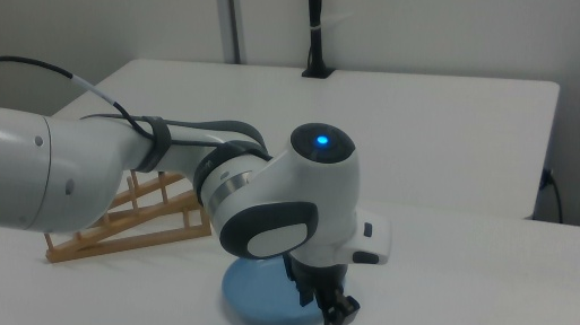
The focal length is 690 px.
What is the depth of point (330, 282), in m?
0.880
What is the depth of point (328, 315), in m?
0.942
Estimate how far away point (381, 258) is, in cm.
82.5
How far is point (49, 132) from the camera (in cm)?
61.1
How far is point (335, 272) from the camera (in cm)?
86.9
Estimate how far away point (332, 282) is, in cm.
88.3
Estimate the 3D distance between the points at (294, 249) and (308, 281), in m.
0.063
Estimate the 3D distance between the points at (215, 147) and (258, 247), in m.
0.129
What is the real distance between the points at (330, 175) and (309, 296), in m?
0.328
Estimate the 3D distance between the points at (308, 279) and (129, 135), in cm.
31.4
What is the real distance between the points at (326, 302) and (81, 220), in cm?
43.1
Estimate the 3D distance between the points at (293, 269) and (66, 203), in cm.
38.1
